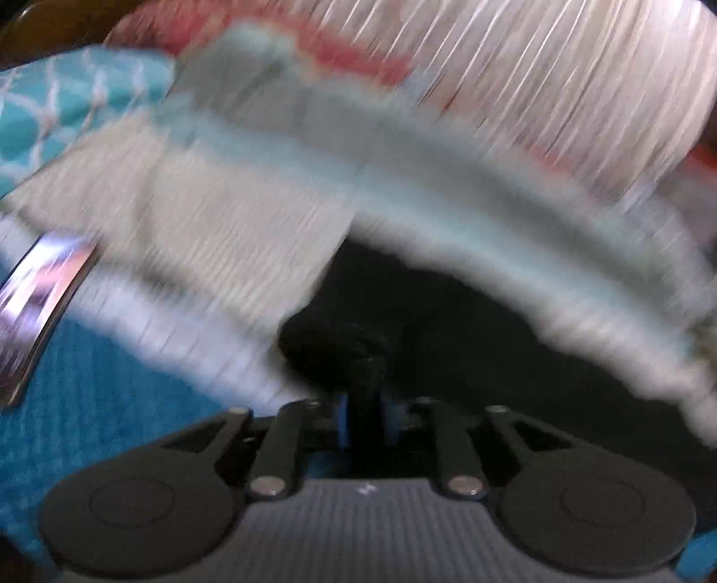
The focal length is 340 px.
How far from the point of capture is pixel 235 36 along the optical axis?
1.602 feet

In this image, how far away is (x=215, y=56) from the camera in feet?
1.568

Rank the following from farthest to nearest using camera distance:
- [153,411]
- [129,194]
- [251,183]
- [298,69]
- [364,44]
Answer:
[364,44], [298,69], [251,183], [129,194], [153,411]

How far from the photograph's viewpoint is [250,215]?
0.301 metres

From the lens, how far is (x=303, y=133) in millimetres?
529

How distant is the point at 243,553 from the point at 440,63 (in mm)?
1426

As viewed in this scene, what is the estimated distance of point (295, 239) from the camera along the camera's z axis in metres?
0.292

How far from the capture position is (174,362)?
162 mm

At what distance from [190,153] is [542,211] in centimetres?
67.5

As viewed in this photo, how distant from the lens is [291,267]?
0.257 meters

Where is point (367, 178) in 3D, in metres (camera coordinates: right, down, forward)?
(0.001, -0.199, 0.489)

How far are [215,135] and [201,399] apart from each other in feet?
1.504

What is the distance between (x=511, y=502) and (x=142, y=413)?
160 millimetres

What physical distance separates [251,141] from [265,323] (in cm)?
39.7

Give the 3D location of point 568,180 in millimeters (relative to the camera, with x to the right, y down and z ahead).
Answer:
(746, -474, 1008)

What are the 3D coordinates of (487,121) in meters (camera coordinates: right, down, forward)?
(0.390, -0.606, 0.915)

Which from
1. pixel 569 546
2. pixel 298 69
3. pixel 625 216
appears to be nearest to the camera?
pixel 569 546

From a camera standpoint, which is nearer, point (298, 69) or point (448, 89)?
point (298, 69)

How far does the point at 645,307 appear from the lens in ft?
1.987

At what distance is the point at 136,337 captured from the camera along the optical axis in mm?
163

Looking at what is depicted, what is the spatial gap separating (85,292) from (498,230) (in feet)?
1.872

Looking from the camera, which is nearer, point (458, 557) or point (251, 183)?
point (458, 557)

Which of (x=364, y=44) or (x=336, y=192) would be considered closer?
(x=336, y=192)
